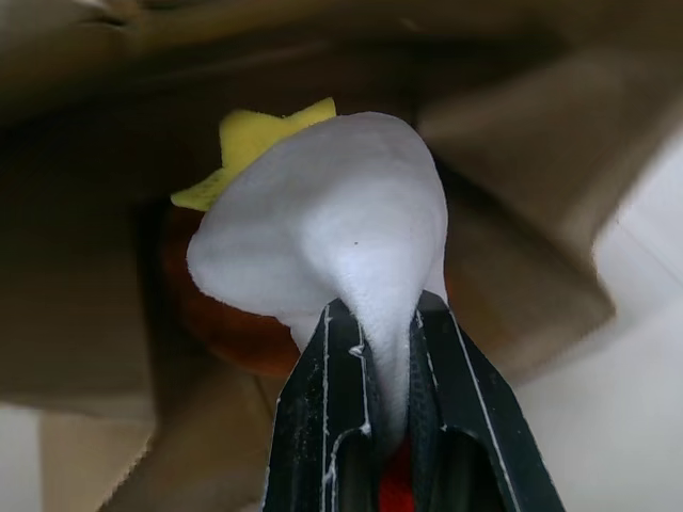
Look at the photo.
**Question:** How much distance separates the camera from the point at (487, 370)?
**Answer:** It's 6.6 centimetres away.

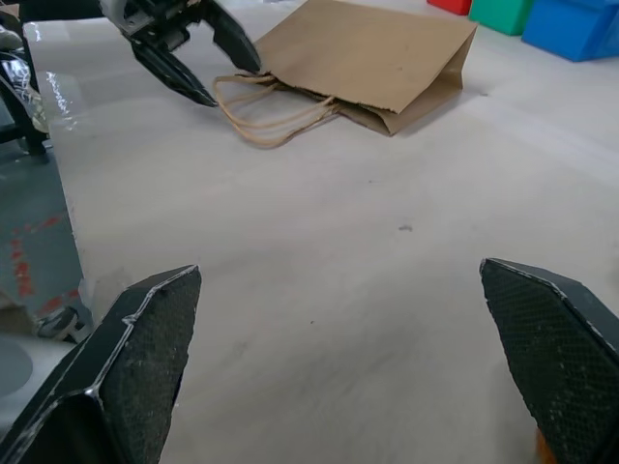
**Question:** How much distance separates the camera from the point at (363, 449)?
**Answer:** It's 13.4 centimetres away.

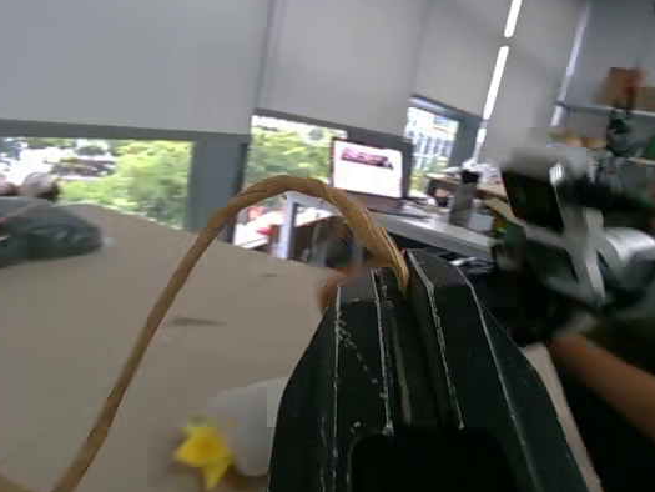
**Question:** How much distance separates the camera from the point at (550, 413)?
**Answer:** It's 6.0 centimetres away.

